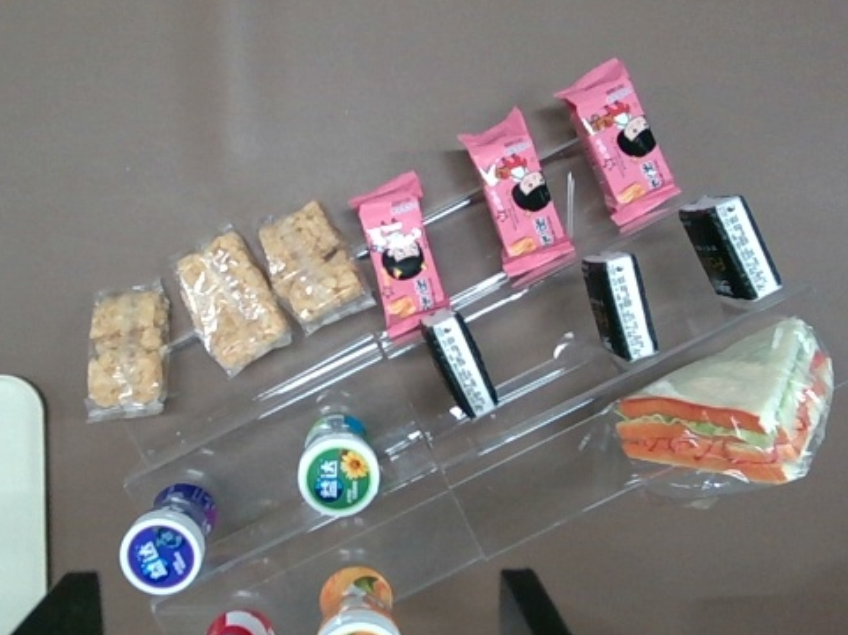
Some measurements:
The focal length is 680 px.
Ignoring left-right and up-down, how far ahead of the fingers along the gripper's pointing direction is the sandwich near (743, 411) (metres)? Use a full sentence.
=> For the fingertips to be even with the sandwich near (743, 411), the arm must advance 0.222 metres.
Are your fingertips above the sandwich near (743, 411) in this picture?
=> No.
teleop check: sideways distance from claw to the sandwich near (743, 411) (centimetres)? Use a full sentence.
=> I need to move sideways to line up with the sandwich near (743, 411), and the move is 22.7 centimetres to the right.
